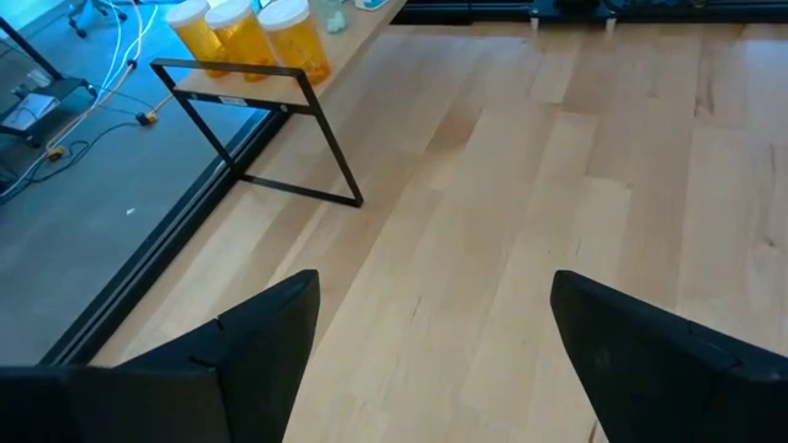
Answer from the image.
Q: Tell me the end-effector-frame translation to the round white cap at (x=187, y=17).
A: 21.5 cm to the left; 11.4 cm up; 32.9 cm forward
